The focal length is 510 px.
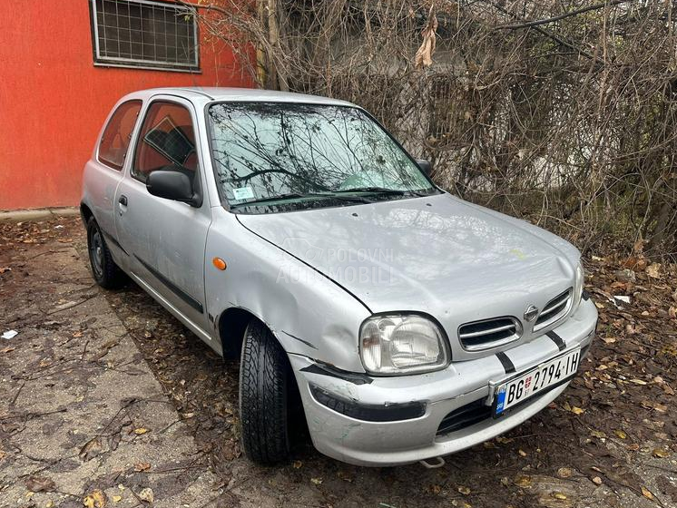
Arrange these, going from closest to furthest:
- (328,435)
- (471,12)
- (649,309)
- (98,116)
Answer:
1. (328,435)
2. (649,309)
3. (471,12)
4. (98,116)

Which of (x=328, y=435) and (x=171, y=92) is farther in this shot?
(x=171, y=92)

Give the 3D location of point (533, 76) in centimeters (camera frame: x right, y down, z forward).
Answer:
(204, -185, 533)

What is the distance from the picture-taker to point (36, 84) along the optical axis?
624cm

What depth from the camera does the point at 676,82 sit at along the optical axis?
4572 mm

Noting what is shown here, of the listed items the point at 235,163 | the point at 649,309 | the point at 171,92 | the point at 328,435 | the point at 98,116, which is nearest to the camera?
the point at 328,435

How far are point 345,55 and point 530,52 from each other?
2114 mm

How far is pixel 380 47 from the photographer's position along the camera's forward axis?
228 inches

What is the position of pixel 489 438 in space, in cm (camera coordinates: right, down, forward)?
(60, 73, 199)

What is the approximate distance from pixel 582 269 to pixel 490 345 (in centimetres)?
92

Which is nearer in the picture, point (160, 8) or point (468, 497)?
point (468, 497)

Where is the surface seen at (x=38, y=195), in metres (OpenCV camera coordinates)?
(-3.94, -0.77, 6.61)

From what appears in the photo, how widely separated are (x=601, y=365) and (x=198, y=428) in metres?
2.58

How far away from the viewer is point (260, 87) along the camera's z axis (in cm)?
713

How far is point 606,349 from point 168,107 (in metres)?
3.37

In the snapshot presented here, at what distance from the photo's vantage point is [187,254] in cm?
262

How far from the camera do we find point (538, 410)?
2199 mm

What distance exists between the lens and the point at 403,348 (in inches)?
72.7

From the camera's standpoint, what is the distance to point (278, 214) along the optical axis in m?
2.43

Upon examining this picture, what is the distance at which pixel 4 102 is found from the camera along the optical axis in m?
6.11

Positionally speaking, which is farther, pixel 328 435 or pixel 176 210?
pixel 176 210

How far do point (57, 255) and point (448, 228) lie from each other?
14.5 ft

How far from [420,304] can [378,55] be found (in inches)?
183
